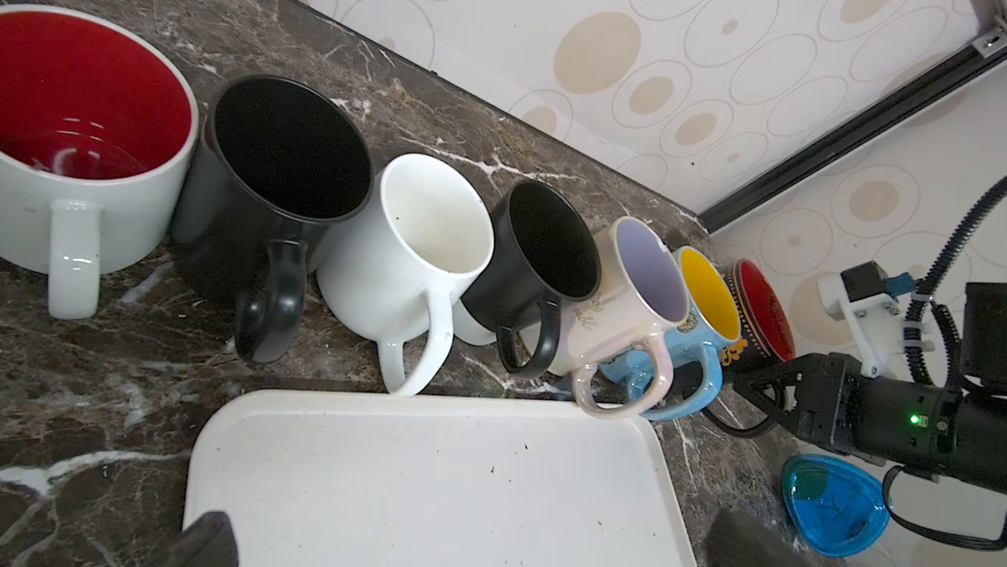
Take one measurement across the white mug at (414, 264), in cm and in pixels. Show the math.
Real span ≈ 11.4 cm
Edge pixels: (359, 334), (473, 190)
Span in the image = sqrt((473 - 359)^2 + (334 - 190)^2) = 184 px
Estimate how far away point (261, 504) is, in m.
0.237
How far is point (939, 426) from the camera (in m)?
0.321
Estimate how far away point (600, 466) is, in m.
0.398
